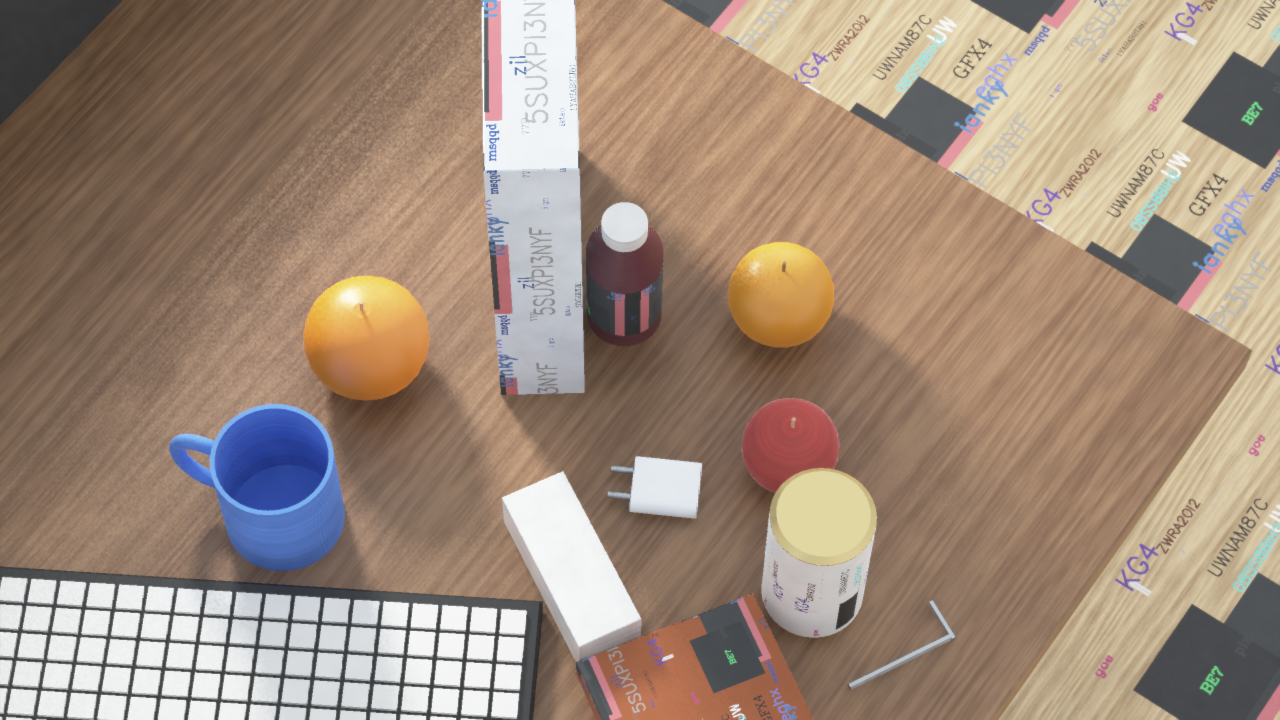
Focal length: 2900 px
the can at (x=817, y=552) depth estimate: 1.76 m
real distance the can at (x=817, y=552) to the mug at (x=270, y=479): 0.39 m
camera depth of the mug at (x=270, y=479): 1.92 m
depth at the hex key at (x=912, y=654): 1.86 m
the surface at (x=783, y=475) observed depth: 1.88 m
the box at (x=533, y=193) distance from viewpoint: 1.72 m
Distance (the hex key at (x=912, y=654), the box at (x=533, y=193)): 0.40 m
